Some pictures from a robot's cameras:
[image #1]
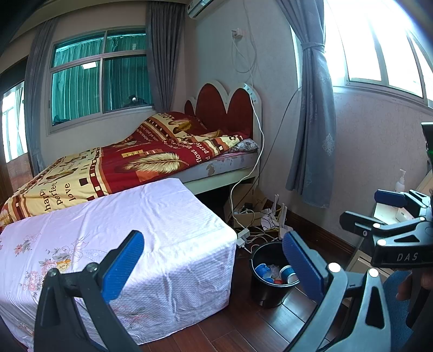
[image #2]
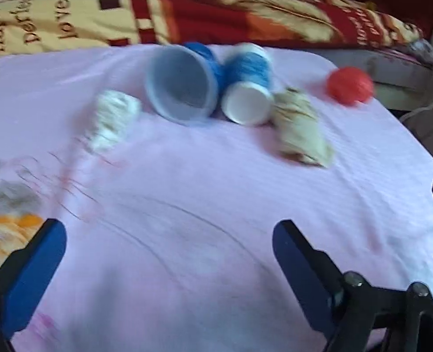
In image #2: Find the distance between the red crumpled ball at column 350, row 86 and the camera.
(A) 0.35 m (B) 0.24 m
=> (A)
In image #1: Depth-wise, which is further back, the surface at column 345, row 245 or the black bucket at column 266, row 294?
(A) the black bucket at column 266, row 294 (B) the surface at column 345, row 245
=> (B)
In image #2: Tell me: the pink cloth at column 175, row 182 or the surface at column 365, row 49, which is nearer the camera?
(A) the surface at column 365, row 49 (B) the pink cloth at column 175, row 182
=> (B)
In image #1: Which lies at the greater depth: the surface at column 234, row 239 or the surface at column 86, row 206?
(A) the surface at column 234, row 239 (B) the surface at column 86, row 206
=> (B)
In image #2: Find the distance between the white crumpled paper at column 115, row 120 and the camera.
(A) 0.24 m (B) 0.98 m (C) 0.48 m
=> (A)
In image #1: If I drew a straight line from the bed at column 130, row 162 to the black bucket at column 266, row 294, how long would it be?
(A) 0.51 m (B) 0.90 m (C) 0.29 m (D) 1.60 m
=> (B)
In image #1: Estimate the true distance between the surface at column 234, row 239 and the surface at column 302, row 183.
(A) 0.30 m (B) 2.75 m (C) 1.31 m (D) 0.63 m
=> (D)
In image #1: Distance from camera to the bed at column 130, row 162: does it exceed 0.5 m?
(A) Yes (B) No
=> (A)
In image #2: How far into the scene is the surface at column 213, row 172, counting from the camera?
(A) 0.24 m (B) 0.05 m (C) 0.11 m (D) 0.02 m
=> (A)
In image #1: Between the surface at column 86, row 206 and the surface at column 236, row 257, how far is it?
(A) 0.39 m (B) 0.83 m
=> (B)
